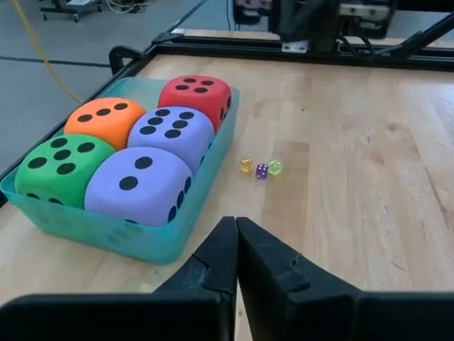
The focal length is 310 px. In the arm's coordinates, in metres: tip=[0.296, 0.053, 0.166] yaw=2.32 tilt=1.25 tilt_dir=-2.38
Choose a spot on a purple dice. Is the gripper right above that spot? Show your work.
Purple dice: pixel (140, 183)
Where the gripper would land: below the image
Gap right in the image ~ -0.070 m
Gap up in the image ~ 0.128 m
Image right, in the arm's axes = (cos(yaw), sin(yaw)) = (cos(2.32), sin(2.32)) = (-0.681, 0.732)
Image up, in the arm's axes = (-sin(yaw), cos(yaw)) = (-0.732, -0.681)
Move = gap right * image right + gap up * image up = -0.070 * (-0.681, 0.732) + 0.128 * (-0.732, -0.681) = (-0.046, -0.138) m
New position = tip + move = (0.296, 0.053) + (-0.046, -0.138) = (0.250, -0.085) m
Length of the move = sqrt((-0.046)**2 + (-0.138)**2) = 0.145 m
Lined up (within 0.02 m)? 0.145 >= 0.02, so no
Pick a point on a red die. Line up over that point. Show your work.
Red die: pixel (200, 93)
Where the gripper would land: below the image
Gap right in the image ~ -0.019 m
Gap up in the image ~ 0.282 m
Image right, in the arm's axes = (cos(yaw), sin(yaw)) = (cos(2.32), sin(2.32)) = (-0.681, 0.732)
Image up, in the arm's axes = (-sin(yaw), cos(yaw)) = (-0.732, -0.681)
Move = gap right * image right + gap up * image up = -0.019 * (-0.681, 0.732) + 0.282 * (-0.732, -0.681) = (-0.193, -0.206) m
New position = tip + move = (0.296, 0.053) + (-0.193, -0.206) = (0.103, -0.153) m
Length of the move = sqrt((-0.193)**2 + (-0.206)**2) = 0.282 m
Already lined up (within 0.02 m)? 0.282 >= 0.02, so no
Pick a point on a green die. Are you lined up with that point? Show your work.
Green die: pixel (58, 167)
Where the gripper would land: below the image
Gap right in the image ~ -0.151 m
Gap up in the image ~ 0.153 m
Image right, in the arm's axes = (cos(yaw), sin(yaw)) = (cos(2.32), sin(2.32)) = (-0.681, 0.732)
Image up, in the arm's axes = (-sin(yaw), cos(yaw)) = (-0.732, -0.681)
Move = gap right * image right + gap up * image up = -0.151 * (-0.681, 0.732) + 0.153 * (-0.732, -0.681) = (-0.009, -0.215) m
New position = tip + move = (0.296, 0.053) + (-0.009, -0.215) = (0.287, -0.162) m
Length of the move = sqrt((-0.009)**2 + (-0.215)**2) = 0.215 m
Lined up (within 0.02 m)? 0.215 >= 0.02, so no
